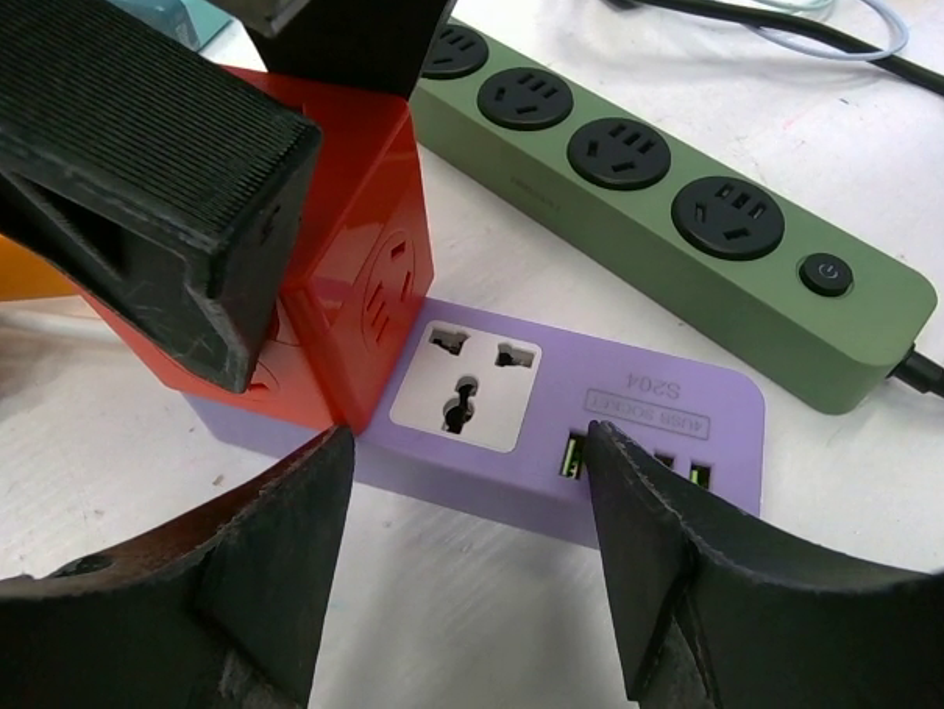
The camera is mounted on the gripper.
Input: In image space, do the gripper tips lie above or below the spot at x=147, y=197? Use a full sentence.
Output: The gripper tips appear below the spot at x=147, y=197 in the picture.
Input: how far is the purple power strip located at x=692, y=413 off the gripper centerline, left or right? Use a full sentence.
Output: The sideways correction needed to align the end effector with the purple power strip located at x=692, y=413 is 5.7 centimeters right.
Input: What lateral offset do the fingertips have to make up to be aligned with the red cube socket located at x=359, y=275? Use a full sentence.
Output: To be in line with the red cube socket located at x=359, y=275, the fingertips should slide 2.2 centimeters left.
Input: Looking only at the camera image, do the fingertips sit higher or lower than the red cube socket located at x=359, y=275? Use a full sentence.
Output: The fingertips are lower in the camera image.
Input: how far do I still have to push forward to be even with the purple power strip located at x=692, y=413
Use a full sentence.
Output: The gripper's remaining advance to be level with the purple power strip located at x=692, y=413 is 1.1 centimeters.
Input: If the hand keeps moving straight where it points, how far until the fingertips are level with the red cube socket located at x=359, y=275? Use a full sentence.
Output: The gripper's remaining advance to be level with the red cube socket located at x=359, y=275 is 1.4 centimeters.
